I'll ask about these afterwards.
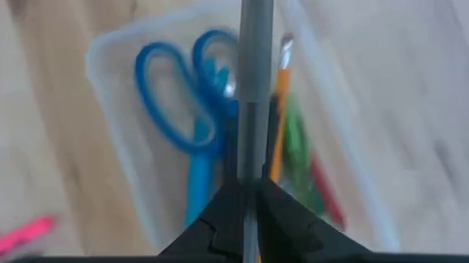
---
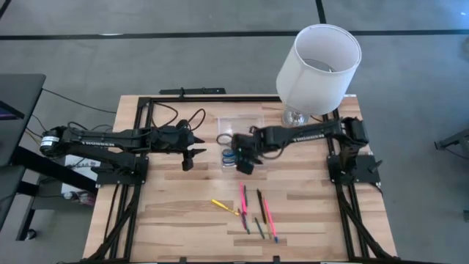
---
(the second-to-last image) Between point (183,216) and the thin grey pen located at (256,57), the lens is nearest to the thin grey pen located at (256,57).
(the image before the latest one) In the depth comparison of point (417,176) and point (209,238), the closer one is point (209,238).
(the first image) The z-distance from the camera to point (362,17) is 9.4 inches.
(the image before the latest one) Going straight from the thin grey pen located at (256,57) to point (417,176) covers 7.5 inches.
